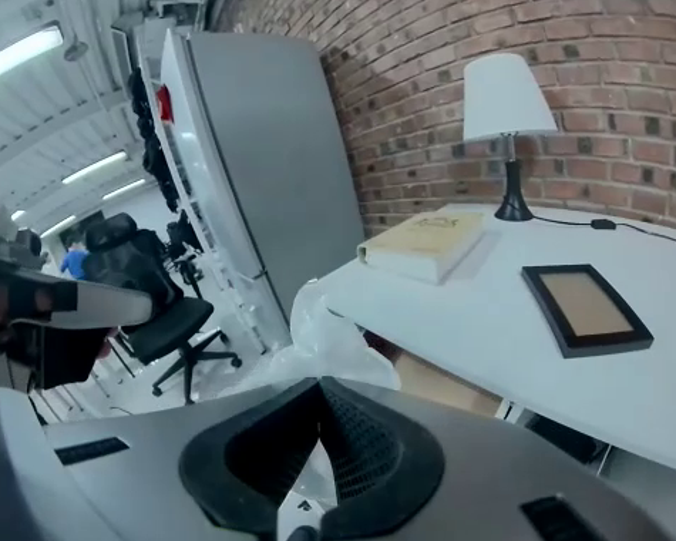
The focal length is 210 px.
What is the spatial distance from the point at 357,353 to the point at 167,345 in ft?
3.868

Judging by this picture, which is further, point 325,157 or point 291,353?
point 325,157

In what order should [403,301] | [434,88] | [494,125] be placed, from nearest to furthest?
1. [403,301]
2. [494,125]
3. [434,88]

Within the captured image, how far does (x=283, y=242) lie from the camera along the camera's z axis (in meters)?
0.710

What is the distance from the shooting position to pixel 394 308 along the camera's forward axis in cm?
27.7

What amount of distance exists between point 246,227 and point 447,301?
22.82 inches

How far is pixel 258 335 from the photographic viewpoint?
1259 millimetres

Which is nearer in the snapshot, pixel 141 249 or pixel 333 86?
pixel 333 86

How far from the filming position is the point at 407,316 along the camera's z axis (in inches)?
10.11

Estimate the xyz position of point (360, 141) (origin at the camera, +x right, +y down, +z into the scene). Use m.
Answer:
(0.098, -0.532, 0.812)

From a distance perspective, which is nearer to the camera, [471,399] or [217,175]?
[471,399]

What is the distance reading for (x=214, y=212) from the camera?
0.679 meters

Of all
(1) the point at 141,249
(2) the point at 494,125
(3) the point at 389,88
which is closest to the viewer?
(2) the point at 494,125

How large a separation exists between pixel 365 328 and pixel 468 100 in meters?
0.526

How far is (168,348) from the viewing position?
2.838 feet

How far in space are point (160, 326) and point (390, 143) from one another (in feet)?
4.887

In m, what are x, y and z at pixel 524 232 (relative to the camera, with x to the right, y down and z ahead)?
(0.378, -0.076, 0.359)

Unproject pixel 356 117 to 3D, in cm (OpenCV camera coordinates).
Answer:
(8.0, -61.7, 76.1)

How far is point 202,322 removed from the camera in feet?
3.393

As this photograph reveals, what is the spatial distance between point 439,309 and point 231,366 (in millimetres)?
1410

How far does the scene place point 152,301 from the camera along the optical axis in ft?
3.666

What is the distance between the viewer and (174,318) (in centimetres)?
106.1

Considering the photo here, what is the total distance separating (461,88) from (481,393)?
75.9 cm
